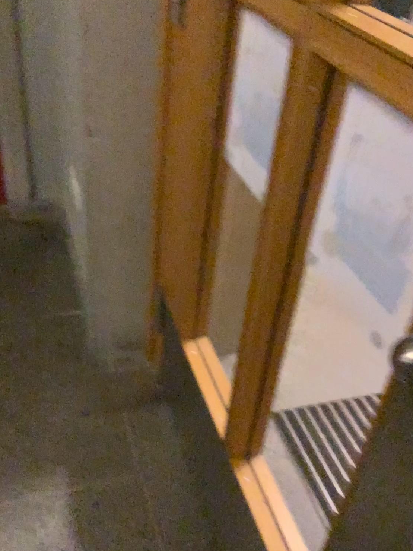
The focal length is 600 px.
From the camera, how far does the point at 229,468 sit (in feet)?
4.26

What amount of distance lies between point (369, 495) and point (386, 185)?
0.38 meters

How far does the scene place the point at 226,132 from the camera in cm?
118

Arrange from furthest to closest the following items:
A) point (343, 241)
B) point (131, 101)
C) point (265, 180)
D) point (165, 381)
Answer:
point (165, 381) → point (131, 101) → point (265, 180) → point (343, 241)

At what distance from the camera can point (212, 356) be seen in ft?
5.17

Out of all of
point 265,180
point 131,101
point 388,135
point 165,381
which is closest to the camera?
point 388,135

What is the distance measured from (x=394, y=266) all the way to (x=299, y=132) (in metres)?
0.24

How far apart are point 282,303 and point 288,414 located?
84 centimetres

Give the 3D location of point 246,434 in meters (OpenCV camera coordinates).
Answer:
(0.08, 0.32, 1.22)

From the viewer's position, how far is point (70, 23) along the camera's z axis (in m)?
1.98

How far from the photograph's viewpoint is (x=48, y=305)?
6.87 ft

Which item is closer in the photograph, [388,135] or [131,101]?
[388,135]

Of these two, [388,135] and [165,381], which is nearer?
[388,135]

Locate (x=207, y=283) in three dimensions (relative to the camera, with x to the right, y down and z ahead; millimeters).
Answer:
(2, 20, 1484)

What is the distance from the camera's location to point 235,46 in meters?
1.08

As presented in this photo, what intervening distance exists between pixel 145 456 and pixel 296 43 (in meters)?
1.21

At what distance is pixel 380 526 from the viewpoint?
27.9 inches

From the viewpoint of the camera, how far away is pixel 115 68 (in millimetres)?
1376

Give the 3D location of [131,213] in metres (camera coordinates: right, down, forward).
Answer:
(-0.21, -0.17, 1.65)

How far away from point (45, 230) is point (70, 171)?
1.51 ft

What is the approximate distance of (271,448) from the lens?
1.71m

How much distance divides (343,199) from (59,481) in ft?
3.70

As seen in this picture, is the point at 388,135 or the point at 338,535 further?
the point at 338,535
